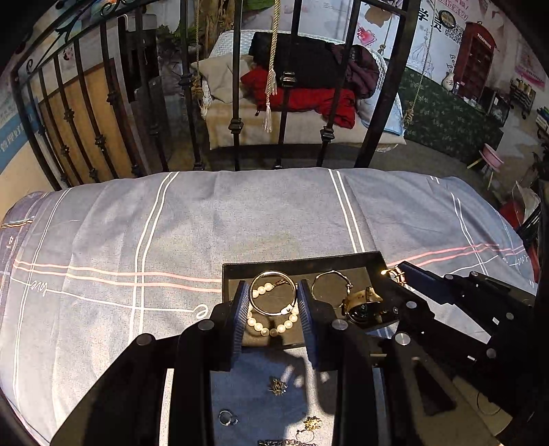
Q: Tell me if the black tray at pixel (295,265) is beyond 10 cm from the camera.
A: Yes
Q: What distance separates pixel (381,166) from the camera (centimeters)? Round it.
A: Around 128 cm
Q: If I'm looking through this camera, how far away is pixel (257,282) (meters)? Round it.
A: Around 0.25 m
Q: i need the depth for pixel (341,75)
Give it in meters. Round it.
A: Around 0.34 m
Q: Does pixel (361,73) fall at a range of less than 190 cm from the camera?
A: Yes
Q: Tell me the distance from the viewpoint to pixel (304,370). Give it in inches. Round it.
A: Around 8 in
